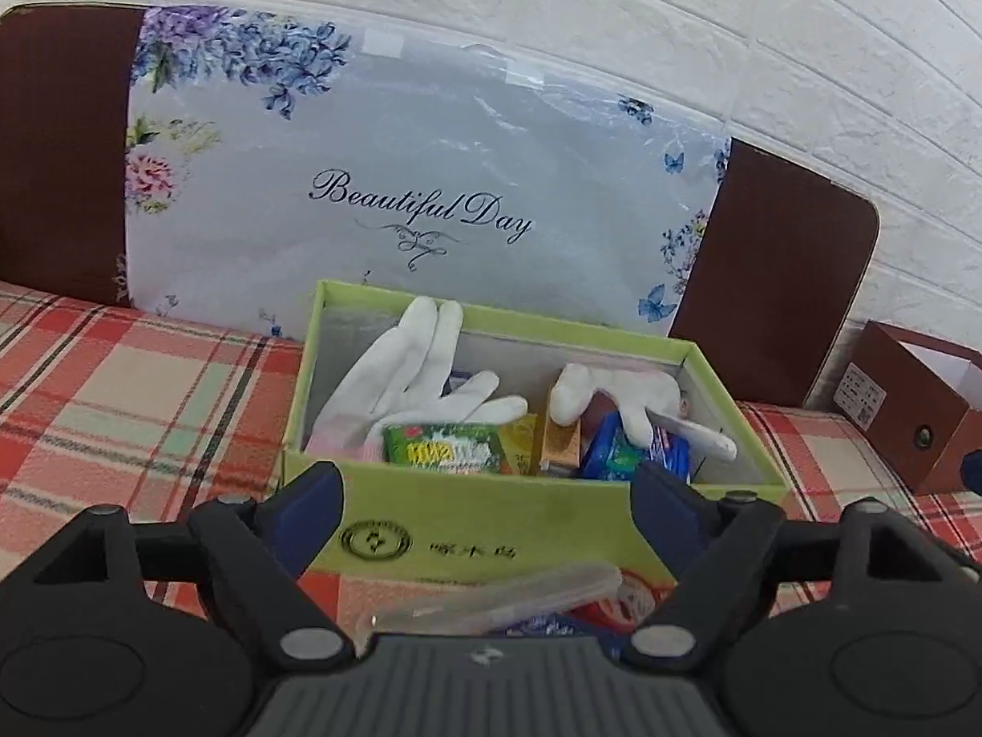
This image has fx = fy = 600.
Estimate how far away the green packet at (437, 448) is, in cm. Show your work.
Actual size ~ 6.4 cm
Edges: (384, 448), (502, 448)
Apparent size = 502 - 384 = 118 px
Depth = focal length * actual size / apparent size = 600 * 6.4 / 118 = 32.5 cm
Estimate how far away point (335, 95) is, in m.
0.399
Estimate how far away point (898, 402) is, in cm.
50.8
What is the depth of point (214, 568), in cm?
7.6
